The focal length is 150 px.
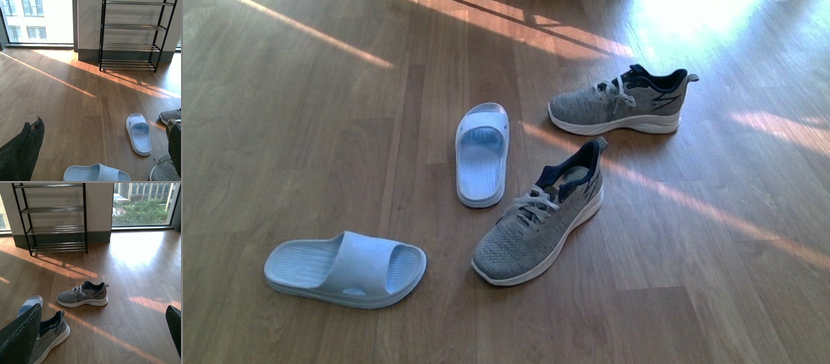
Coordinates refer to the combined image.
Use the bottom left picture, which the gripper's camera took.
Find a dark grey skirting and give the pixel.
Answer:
(97, 237)

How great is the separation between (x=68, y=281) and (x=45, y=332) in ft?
1.491

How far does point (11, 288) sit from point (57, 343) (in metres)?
0.521

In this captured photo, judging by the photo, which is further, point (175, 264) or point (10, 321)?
point (175, 264)

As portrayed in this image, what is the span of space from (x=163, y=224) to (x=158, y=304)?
137.7 cm

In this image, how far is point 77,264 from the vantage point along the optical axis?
115.7cm

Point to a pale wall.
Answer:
[99,205]

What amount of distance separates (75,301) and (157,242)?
1.162 m

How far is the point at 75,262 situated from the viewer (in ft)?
3.891

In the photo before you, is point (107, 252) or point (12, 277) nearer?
point (12, 277)

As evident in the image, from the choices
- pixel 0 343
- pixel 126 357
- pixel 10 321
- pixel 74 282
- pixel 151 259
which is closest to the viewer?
pixel 0 343

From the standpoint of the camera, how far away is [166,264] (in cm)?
114.4

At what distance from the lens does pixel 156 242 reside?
1.509 metres

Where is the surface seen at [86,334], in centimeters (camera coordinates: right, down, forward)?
(-1.6, 26.7, 65.0)

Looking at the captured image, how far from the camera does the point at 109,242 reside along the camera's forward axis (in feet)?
4.953

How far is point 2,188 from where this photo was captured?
115.6 centimetres

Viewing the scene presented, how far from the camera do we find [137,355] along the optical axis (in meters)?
0.571

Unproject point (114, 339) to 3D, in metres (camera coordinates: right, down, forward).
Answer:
(0.101, 0.280, 0.628)

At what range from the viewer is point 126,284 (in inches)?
36.92
